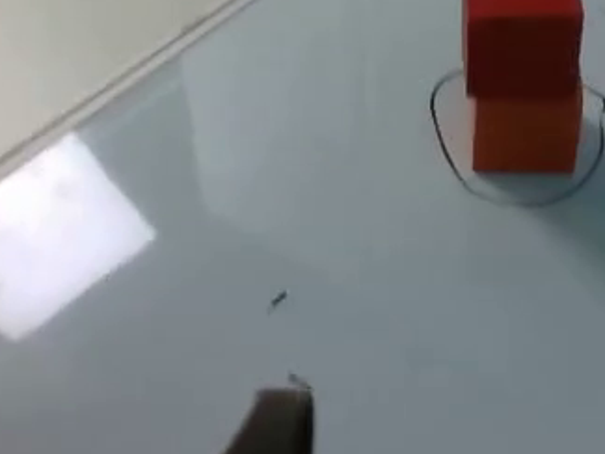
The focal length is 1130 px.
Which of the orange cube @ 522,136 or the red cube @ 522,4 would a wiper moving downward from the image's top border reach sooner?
The red cube.
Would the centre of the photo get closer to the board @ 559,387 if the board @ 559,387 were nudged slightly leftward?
Yes.
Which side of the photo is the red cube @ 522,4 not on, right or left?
Left.
